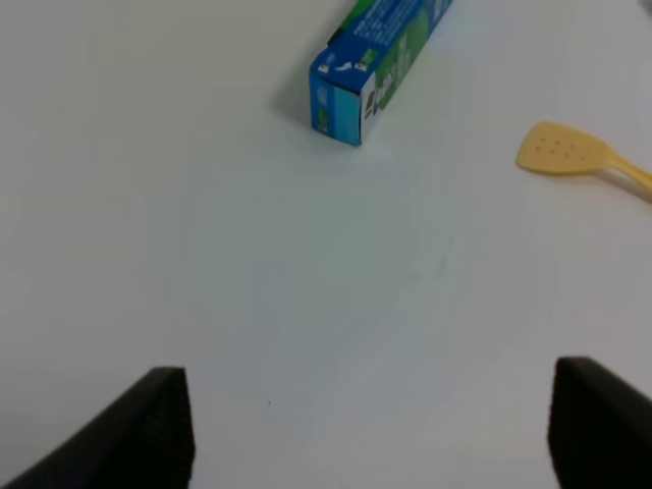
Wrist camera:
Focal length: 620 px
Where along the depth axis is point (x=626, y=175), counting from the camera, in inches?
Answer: approx. 17.3 inches
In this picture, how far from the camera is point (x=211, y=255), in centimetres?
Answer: approx. 40.6 centimetres
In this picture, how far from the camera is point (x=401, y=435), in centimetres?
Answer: approx. 34.9 centimetres
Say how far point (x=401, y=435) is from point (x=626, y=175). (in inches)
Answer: approx. 9.7 inches
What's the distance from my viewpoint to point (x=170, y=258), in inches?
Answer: approx. 15.9 inches
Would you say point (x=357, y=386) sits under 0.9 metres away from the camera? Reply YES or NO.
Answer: YES
